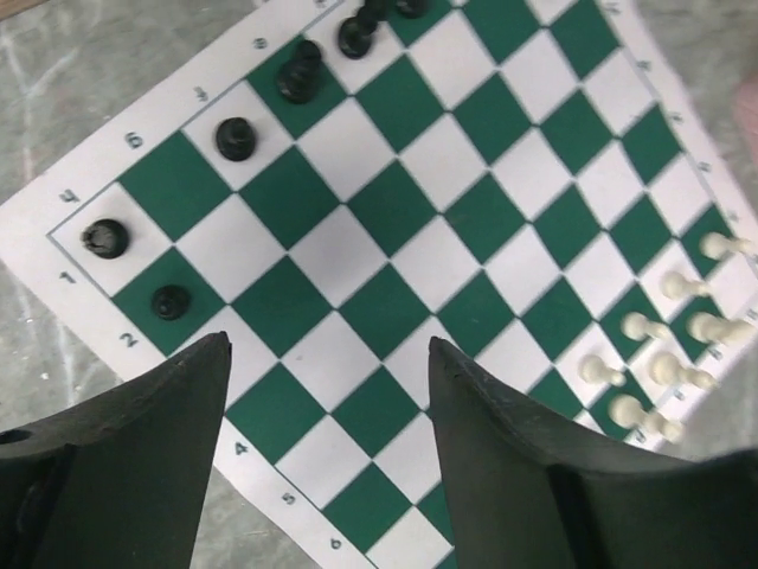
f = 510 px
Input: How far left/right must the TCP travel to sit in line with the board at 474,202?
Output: 71 millimeters right
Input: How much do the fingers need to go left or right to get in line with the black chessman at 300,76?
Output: 16 millimeters left
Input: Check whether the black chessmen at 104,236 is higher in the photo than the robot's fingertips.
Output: yes
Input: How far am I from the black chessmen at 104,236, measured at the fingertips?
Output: 119 millimeters
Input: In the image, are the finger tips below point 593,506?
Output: no
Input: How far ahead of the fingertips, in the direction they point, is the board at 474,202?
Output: 126 millimeters
